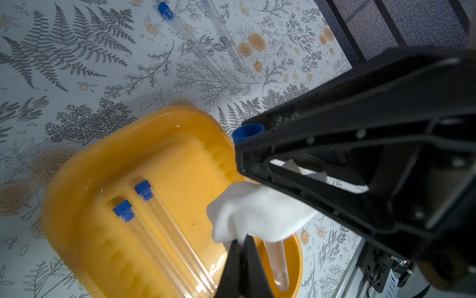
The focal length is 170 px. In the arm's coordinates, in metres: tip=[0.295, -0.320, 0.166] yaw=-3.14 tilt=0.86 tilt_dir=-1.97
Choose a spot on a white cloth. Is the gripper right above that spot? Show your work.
White cloth: pixel (257, 209)
Where the gripper would land: (195, 221)
Gap right in the picture: about 0.006 m
Gap up in the picture: about 0.017 m
Picture right, in the arm's axes = (cos(yaw), sin(yaw)) = (cos(-3.14), sin(-3.14)) = (-1.000, -0.002)
Picture up, in the arm's axes = (-sin(yaw), cos(yaw)) = (0.002, -1.000)
Move = gap right * picture right + gap up * picture up = 0.006 * (-1.000, -0.002) + 0.017 * (0.002, -1.000) = (-0.006, -0.017) m
New position = tip + move = (0.295, -0.320) + (-0.006, -0.017) = (0.289, -0.337) m
Distance to move = sqrt((-0.006)^2 + (-0.017)^2) = 0.018 m
Lined up (within 0.02 m)? 0.018 < 0.02, so yes
